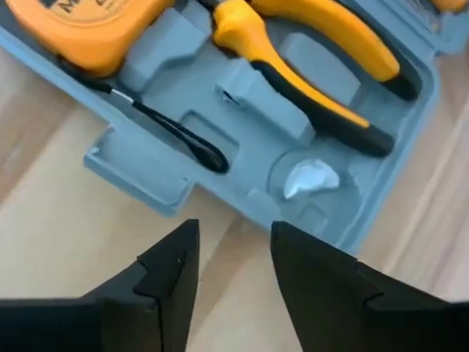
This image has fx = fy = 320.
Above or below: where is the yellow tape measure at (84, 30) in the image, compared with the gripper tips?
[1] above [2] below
1

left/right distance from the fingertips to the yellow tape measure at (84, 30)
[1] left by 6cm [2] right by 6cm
1

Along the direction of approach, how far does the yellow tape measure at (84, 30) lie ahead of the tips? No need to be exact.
3cm

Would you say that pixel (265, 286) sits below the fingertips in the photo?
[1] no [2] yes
2

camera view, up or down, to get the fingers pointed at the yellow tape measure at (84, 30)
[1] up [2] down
1

